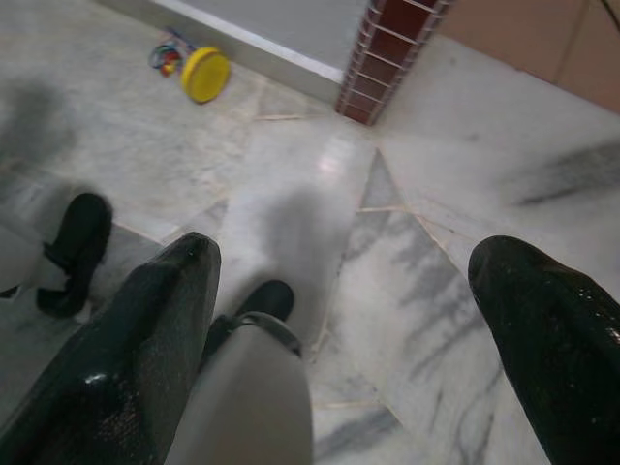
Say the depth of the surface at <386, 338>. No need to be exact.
25 inches.
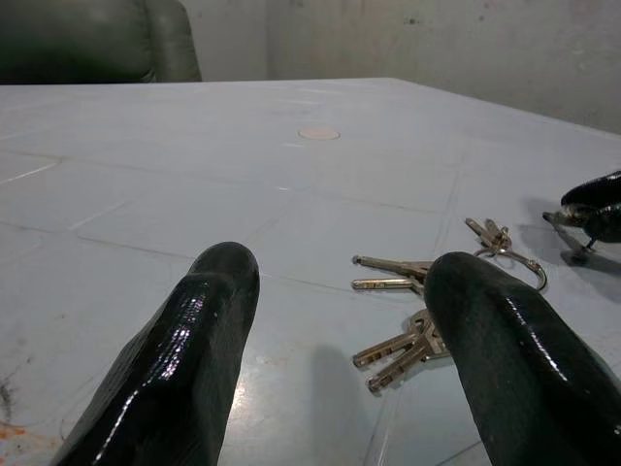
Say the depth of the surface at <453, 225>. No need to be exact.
11 inches.
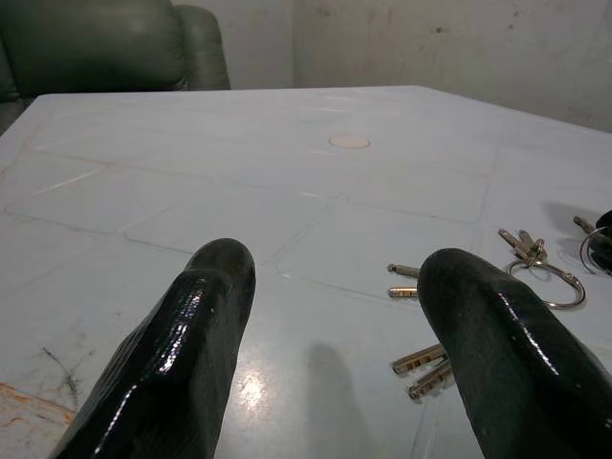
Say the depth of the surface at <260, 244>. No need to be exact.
10 inches.
